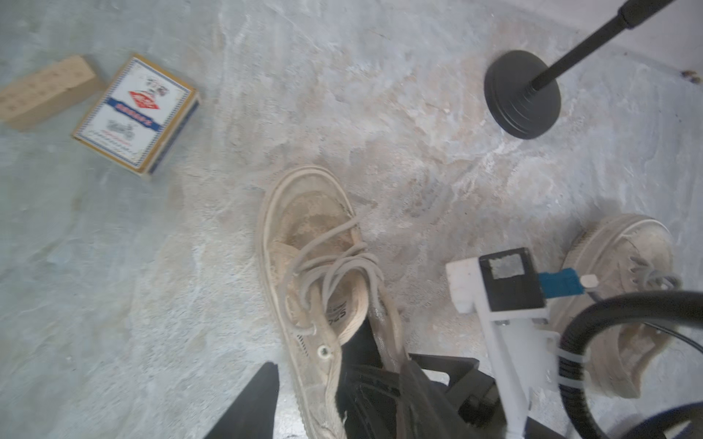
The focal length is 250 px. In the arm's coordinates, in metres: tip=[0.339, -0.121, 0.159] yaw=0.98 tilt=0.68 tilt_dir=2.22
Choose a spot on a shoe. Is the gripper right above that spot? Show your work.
Shoe: at (623, 252)
Going straight down, the gripper lands at: (315, 331)
Gap right in the picture ≈ 0.349 m
Gap up in the picture ≈ 0.056 m
Picture right, in the arm's axes = (cos(yaw), sin(yaw)) = (cos(0.98), sin(0.98)) = (0.557, 0.830)
Picture up, in the arm's axes = (-sin(yaw), cos(yaw)) = (-0.830, 0.557)
Move = gap right * picture right + gap up * picture up = 0.349 * (0.557, 0.830) + 0.056 * (-0.830, 0.557) = (0.148, 0.321) m
Goal = tip + move = (0.339, -0.121) + (0.148, 0.321) = (0.487, 0.200) m
Distance to move = sqrt(0.148^2 + 0.321^2) = 0.353 m
Lined up (within 0.02 m)? 0.353 >= 0.02, so no
